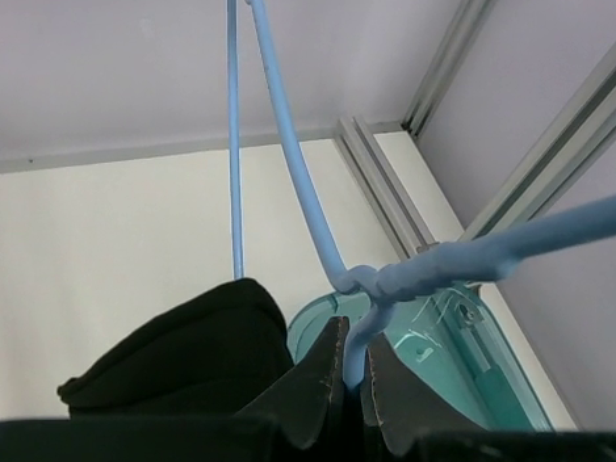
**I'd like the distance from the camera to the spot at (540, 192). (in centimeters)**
Around 44.7 centimeters.

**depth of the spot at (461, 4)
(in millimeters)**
Around 706 millimeters.

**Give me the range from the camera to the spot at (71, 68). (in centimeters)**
Around 59.2 centimeters.

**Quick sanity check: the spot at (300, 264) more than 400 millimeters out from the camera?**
Yes.

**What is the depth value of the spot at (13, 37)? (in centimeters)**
Around 54.3 centimeters.

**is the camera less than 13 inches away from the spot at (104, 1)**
No.

